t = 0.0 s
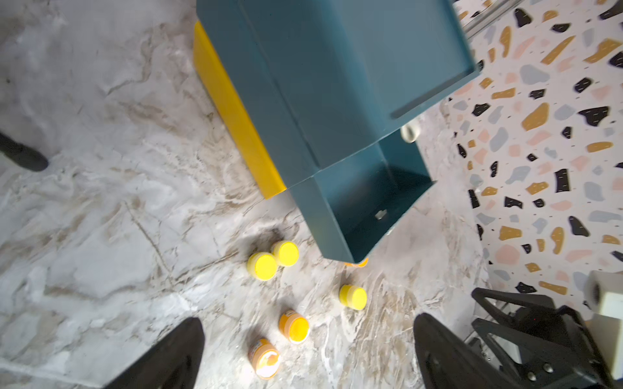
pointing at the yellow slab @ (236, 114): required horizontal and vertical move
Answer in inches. 3.5 inches left, 2.3 inches up.
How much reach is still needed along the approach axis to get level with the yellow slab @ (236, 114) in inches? 8.7 inches.
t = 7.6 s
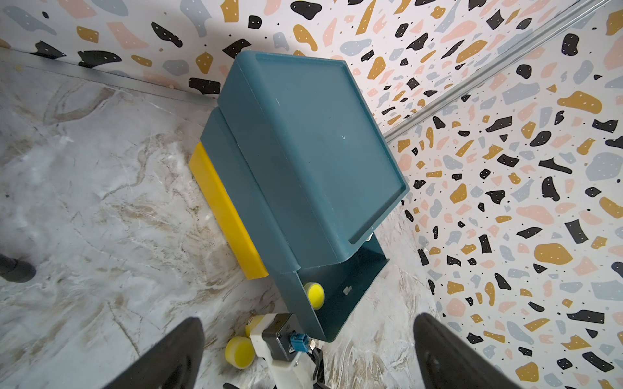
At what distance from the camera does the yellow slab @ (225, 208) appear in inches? 12.1 inches.
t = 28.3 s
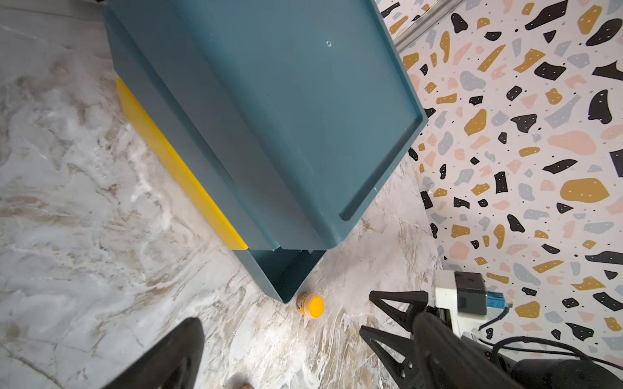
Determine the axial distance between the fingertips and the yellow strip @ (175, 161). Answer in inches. 6.5 inches.
